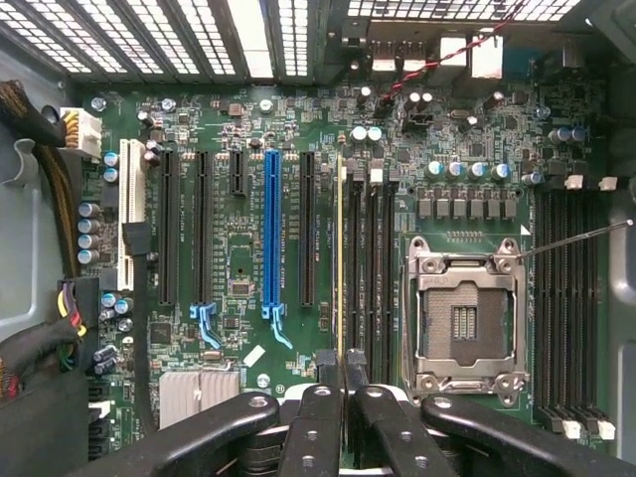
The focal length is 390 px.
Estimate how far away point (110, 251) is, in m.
0.234
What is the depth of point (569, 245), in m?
0.239
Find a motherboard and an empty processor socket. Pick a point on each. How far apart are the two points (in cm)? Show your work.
Motherboard: at (238, 257), depth ≈ 23.6 cm
Empty processor socket: at (468, 319), depth ≈ 23.7 cm
Offset in the image plane ≈ 14.4 cm
Depth offset = 23.7 − 23.6 = 0.1 cm
Total distance = √(offset in the image plane² + depth offset²) = √(14.4² + 0.1²) = 14.4 cm
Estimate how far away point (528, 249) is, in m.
0.240
